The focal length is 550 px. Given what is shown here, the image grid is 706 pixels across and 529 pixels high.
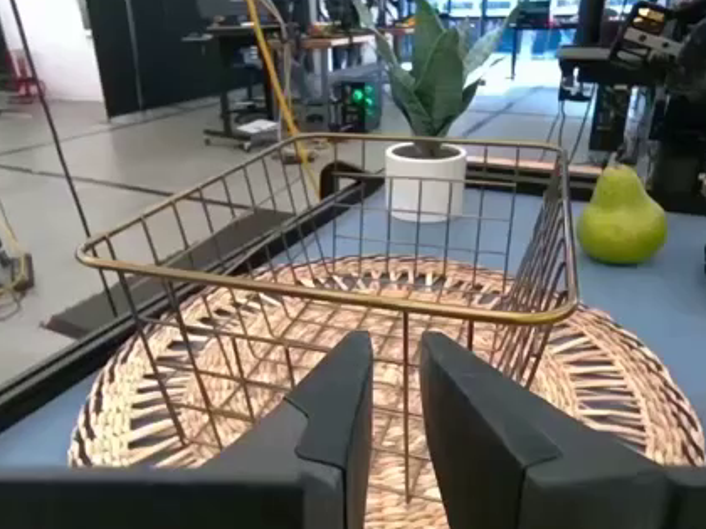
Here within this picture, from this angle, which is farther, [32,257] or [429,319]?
[32,257]

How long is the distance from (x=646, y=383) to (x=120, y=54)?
213.56 inches

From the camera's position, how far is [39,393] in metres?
0.36

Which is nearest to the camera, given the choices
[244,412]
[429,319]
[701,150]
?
[244,412]

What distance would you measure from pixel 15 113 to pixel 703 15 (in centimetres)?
587.9

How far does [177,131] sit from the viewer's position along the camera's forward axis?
15.799 ft

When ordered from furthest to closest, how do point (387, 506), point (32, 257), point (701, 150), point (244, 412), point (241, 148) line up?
point (241, 148) > point (32, 257) > point (701, 150) > point (244, 412) > point (387, 506)

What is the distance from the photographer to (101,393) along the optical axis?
13.84 inches

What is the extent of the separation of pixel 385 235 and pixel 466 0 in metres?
4.44

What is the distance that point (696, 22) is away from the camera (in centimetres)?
50.3

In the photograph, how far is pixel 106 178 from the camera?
357.8cm

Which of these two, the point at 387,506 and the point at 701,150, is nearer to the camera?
the point at 387,506

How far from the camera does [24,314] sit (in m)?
2.15

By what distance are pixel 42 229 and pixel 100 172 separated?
2.695 feet

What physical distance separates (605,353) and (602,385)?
0.128ft

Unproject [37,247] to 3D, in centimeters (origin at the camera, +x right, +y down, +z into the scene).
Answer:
(-162.2, -8.6, 276.1)

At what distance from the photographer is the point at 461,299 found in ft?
1.54

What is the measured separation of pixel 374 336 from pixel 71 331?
6.318 feet

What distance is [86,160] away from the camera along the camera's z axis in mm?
4001

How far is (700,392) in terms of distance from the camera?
1.163ft

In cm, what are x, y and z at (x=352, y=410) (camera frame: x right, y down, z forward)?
(0.0, 2.0, 7.3)

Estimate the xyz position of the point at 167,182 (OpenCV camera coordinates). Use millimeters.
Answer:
(-1180, -523, 3440)

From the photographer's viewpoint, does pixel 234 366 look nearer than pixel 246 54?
Yes
